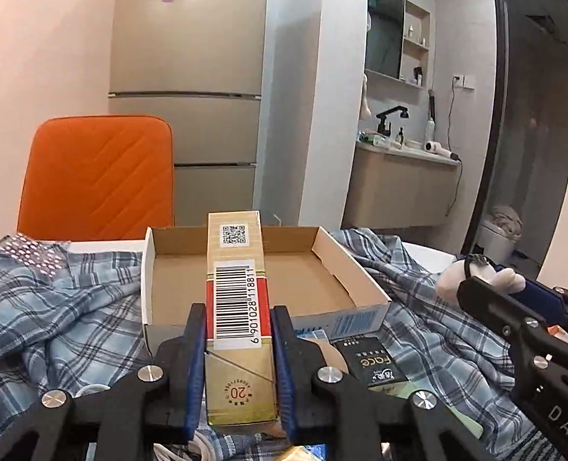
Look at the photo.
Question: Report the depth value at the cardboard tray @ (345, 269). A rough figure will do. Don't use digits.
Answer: three hundred ninety-three millimetres

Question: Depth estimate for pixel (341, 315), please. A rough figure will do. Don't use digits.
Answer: two hundred ninety millimetres

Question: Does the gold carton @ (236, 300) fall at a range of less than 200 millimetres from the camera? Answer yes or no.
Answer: yes

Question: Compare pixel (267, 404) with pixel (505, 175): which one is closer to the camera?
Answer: pixel (267, 404)

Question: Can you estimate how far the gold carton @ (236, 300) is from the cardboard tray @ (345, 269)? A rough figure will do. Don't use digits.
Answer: two hundred ninety-seven millimetres

